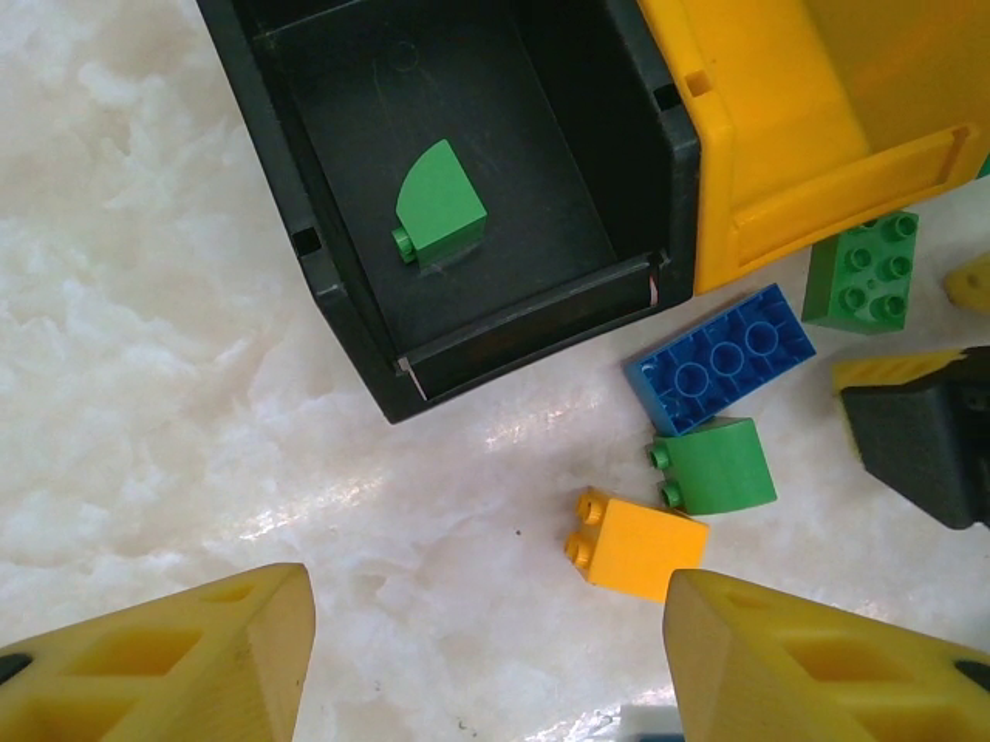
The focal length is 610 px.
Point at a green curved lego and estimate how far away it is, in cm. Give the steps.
Position in the image: (716, 470)
Opposite edges: (663, 485), (763, 456)
Apparent size = sqrt((763 - 663)^2 + (485 - 456)^2) = 104 px
Physical size ≈ 4.0 cm
Distance = focal length * physical size / apparent size = 610 * 4.0 / 104 = 23.5 cm
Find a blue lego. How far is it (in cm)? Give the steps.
Position in the image: (703, 371)
Opposite edges: (643, 405), (797, 319)
Apparent size = sqrt((797 - 643)^2 + (405 - 319)^2) = 176 px
Physical size ≈ 6.7 cm
Distance = focal length * physical size / apparent size = 610 * 6.7 / 176 = 23.2 cm
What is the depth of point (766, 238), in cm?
21.5
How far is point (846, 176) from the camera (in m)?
0.212
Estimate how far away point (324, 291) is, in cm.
16.9
